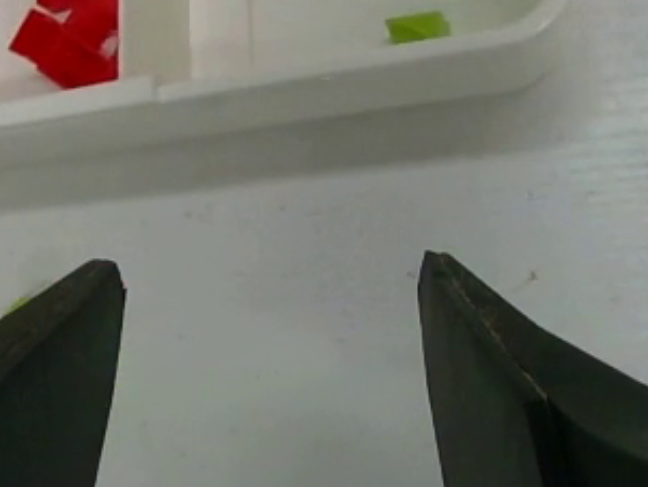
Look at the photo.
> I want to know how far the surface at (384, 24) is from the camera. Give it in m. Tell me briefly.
Depth: 0.247 meters.
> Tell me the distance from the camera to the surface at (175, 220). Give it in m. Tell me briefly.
0.270 meters.
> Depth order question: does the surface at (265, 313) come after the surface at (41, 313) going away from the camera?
Yes.
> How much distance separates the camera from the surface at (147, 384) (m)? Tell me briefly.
Around 0.269 meters.
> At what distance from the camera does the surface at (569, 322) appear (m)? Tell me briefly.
0.225 meters or so.
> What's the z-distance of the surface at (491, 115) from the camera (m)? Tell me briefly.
0.236 meters.
